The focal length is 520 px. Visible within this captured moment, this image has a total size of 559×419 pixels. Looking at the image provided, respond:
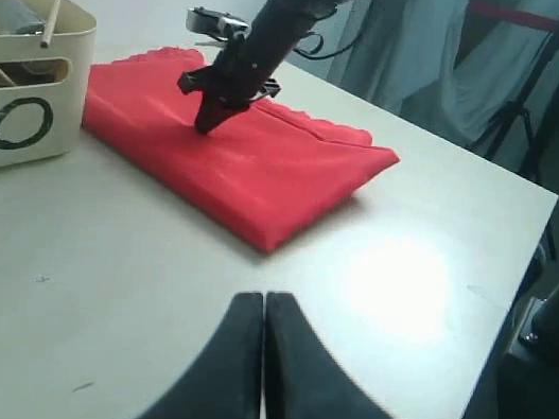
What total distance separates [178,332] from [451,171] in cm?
52.5

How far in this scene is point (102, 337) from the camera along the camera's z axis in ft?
1.252

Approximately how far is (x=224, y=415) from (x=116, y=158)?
1.782 ft

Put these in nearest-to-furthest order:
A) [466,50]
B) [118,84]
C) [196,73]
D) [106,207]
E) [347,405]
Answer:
[347,405], [106,207], [196,73], [118,84], [466,50]

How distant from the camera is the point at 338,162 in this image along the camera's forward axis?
25.45 inches

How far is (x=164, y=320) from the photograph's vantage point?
0.410m

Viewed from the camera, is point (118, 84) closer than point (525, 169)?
Yes

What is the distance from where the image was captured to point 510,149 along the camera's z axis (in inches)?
82.13

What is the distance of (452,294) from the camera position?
1.761 ft

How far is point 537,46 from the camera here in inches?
73.00

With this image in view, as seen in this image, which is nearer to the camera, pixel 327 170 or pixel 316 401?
pixel 316 401

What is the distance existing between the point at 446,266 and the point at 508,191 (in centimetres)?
27.2

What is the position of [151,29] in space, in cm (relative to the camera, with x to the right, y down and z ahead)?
(-22.5, -31.6, 90.2)

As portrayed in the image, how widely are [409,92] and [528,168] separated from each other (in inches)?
23.18

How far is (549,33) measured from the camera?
5.971 ft

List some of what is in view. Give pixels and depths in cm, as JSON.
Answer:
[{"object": "cloth", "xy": [245, 161], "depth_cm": 62.7}]

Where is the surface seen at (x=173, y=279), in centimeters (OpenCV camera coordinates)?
(-9.1, 6.0, 44.8)

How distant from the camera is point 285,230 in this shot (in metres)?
0.527
